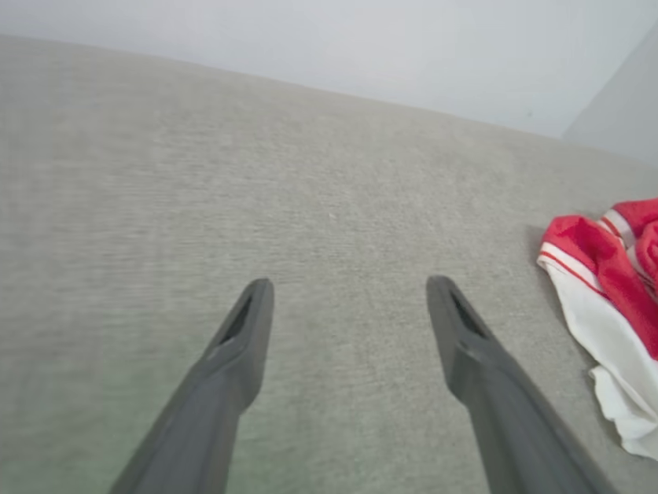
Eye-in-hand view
what is distance of pixel x=299, y=277 to the camera
A) 6.5 centimeters
B) 10.9 centimeters
C) 31.3 centimeters
D) 18.5 centimeters
-> D
what is distance of pixel x=516, y=159 to the camera
A) 18.2 centimeters
B) 5.3 centimeters
C) 33.9 centimeters
D) 9.8 centimeters
-> C
what is distance of pixel x=110, y=459 to the camera
A) 6.2 centimeters
B) 17.9 centimeters
C) 8.8 centimeters
D) 12.6 centimeters
-> D
what is distance of pixel x=58, y=141 to the camera
A) 20.1 centimeters
B) 12.3 centimeters
-> A
what is distance of pixel x=24, y=323 to the camera
A) 7.1 centimeters
B) 14.2 centimeters
C) 5.0 centimeters
D) 10.0 centimeters
-> B
what is distance of pixel x=509, y=422 to the camera
A) 13.8 centimeters
B) 66.6 centimeters
C) 6.3 centimeters
D) 30.3 centimeters
-> C
Give me the range from the camera to pixel x=257, y=203.
A) 10.3 centimeters
B) 20.8 centimeters
C) 42.1 centimeters
D) 85.2 centimeters
-> B
